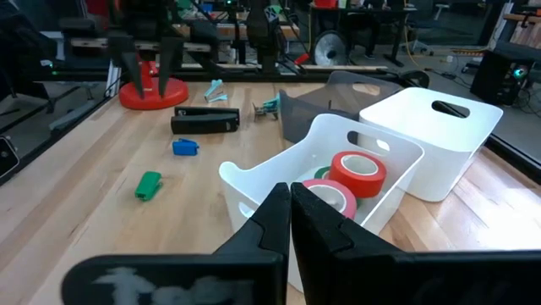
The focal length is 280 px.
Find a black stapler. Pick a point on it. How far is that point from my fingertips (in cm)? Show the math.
Where the fingertips would meet: at (296, 200), depth ≈ 10.9 cm
Black stapler: at (204, 120), depth ≈ 47.5 cm
Forward = object depth - fingertip depth = 47.5 - 10.9 = 36.6 cm
Right of the fingertips ≈ -12.2 cm
Down from the fingertips ≈ -7.5 cm
Distance = √(forward² + right² + down²) = √(36.6² + (-12.2)² + (-7.5)²) = 39.3 cm
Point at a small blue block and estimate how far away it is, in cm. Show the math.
Location: (184, 146)
Opposite edges: (172, 146), (199, 146)
Apparent size = 199 - 172 = 27 px
Physical size ≈ 4.0 cm
Depth = focal length · physical size / apparent size = 280 · 4.0 / 27 = 41.5 cm
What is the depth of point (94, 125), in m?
0.501
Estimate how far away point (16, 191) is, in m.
0.344
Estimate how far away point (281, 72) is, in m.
0.737
